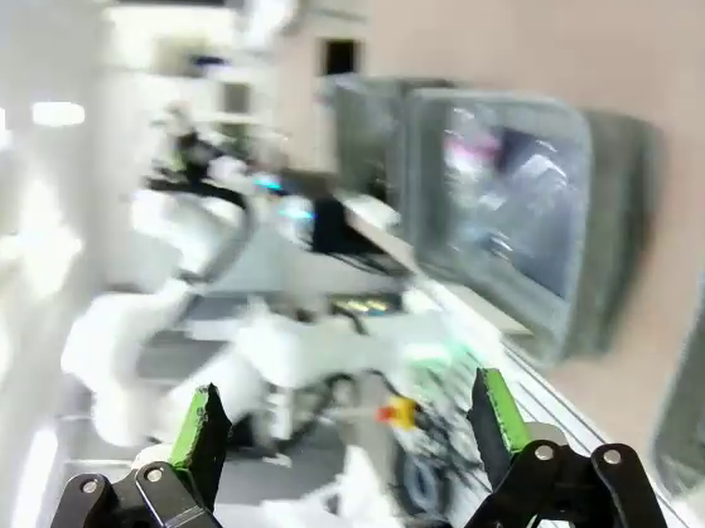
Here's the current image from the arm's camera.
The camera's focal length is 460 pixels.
What is the depth value of the spot at [660, 22] (cm)? Answer in a sentence.
Answer: Its depth is about 29.1 centimeters.
What is the depth value of the spot at [52, 96] (cm)? Answer in a sentence.
Answer: Its depth is about 320.1 centimeters.
What is the depth value of the spot at [587, 73] (cm)? Answer in a sentence.
Answer: Its depth is about 38.2 centimeters.
What is the depth value of the spot at [361, 453] (cm)? Answer in a sentence.
Answer: Its depth is about 111.6 centimeters.
What is the depth value of the spot at [34, 180] (cm)? Answer in a sentence.
Answer: Its depth is about 293.0 centimeters.
What is the depth value of the spot at [332, 231] (cm)? Answer in a sentence.
Answer: Its depth is about 179.7 centimeters.
How far from the spot at [332, 231] is the spot at [587, 73] (cm)? Tell me briefly.
Answer: Just about 144.9 centimeters.
